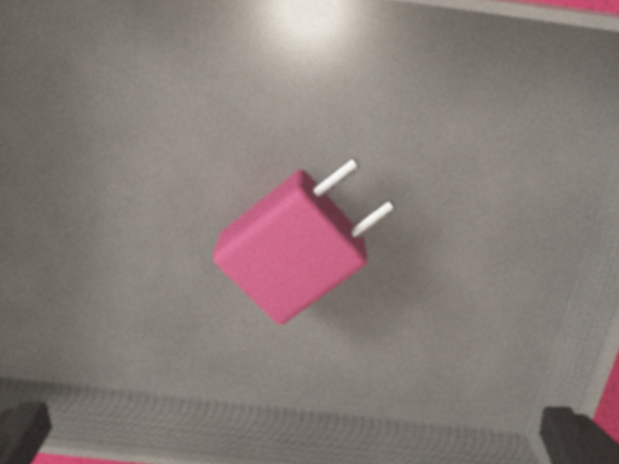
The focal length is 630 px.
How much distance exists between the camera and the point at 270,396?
252mm

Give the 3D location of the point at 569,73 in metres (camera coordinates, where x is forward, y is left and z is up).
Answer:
(0.197, -0.083, 0.051)

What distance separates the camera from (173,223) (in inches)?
8.70

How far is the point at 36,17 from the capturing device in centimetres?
19.2

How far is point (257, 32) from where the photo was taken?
193 mm

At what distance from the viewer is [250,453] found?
0.756 ft

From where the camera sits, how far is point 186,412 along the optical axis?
9.64 inches

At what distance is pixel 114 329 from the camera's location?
24.0 centimetres

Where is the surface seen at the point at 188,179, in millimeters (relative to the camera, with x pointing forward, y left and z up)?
(214, 41, 18)

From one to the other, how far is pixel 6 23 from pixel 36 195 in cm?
5.8

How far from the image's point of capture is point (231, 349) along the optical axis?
9.58 inches

